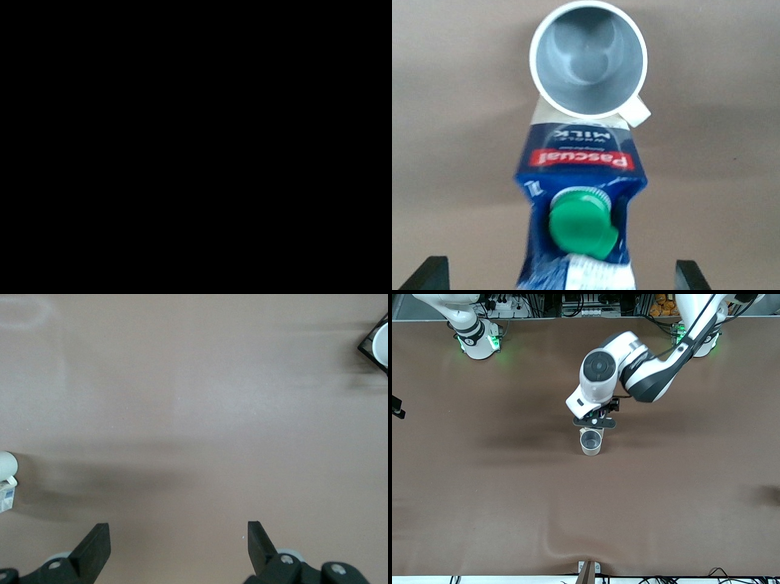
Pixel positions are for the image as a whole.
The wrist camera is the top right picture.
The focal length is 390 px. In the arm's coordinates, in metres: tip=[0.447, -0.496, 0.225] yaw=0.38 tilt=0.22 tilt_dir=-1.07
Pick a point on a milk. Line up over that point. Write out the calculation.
Milk: pixel (579, 211)
Where the gripper would land: (564, 235)
Error right in the image ≈ 0.008 m
Error up in the image ≈ 0.012 m
Image right, in the arm's axes = (cos(yaw), sin(yaw)) = (cos(0.38), sin(0.38)) = (0.929, 0.371)
Image up, in the arm's axes = (-sin(yaw), cos(yaw)) = (-0.371, 0.929)
Move = error right × image right + error up × image up = 0.008 × (0.929, 0.371) + 0.012 × (-0.371, 0.929) = (0.003, 0.014) m
New position = tip + move = (0.447, -0.496) + (0.003, 0.014) = (0.450, -0.482) m
Distance to move = √(0.003² + 0.014²) = 0.014 m
Lined up to begin with (within 0.02 m)? 0.014 < 0.02, so yes
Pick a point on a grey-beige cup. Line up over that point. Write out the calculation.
Grey-beige cup: pixel (588, 57)
Where the gripper would land: (564, 235)
Error right in the image ≈ 0.021 m
Error up in the image ≈ 0.069 m
Image right, in the arm's axes = (cos(yaw), sin(yaw)) = (cos(0.38), sin(0.38)) = (0.929, 0.371)
Image up, in the arm's axes = (-sin(yaw), cos(yaw)) = (-0.371, 0.929)
Move = error right × image right + error up × image up = 0.021 × (0.929, 0.371) + 0.069 × (-0.371, 0.929) = (-0.006, 0.072) m
New position = tip + move = (0.447, -0.496) + (-0.006, 0.072) = (0.441, -0.424) m
Distance to move = √((-0.006)² + 0.072²) = 0.072 m
Lined up to begin with (within 0.02 m)? 0.072 ≥ 0.02, so no
